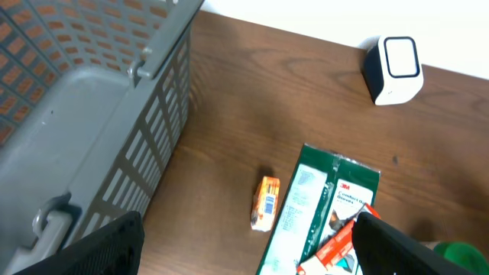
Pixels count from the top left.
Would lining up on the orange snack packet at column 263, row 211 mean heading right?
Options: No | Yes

Yes

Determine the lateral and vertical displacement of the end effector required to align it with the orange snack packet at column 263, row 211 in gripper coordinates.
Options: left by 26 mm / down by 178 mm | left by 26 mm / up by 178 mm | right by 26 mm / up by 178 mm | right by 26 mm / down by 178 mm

right by 26 mm / down by 178 mm

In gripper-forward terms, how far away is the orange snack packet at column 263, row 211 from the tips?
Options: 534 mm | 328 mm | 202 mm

202 mm

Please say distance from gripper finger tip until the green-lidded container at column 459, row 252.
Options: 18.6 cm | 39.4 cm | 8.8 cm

39.4 cm

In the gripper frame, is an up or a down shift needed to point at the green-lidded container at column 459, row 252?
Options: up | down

down

